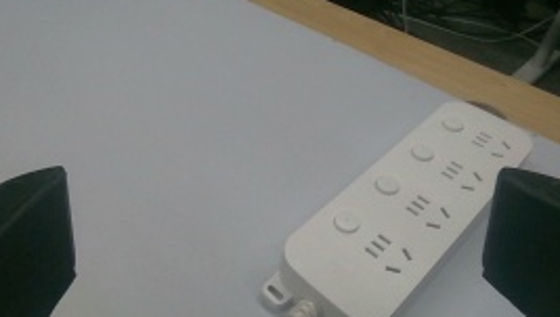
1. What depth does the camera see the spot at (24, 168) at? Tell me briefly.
318 mm or so.
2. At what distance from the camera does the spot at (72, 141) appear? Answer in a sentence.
The spot at (72, 141) sits about 343 mm away.
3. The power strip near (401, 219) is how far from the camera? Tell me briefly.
Around 276 mm.
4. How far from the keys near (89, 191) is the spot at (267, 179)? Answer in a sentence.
I'd need a view that shows the keys, and this one doesn't.
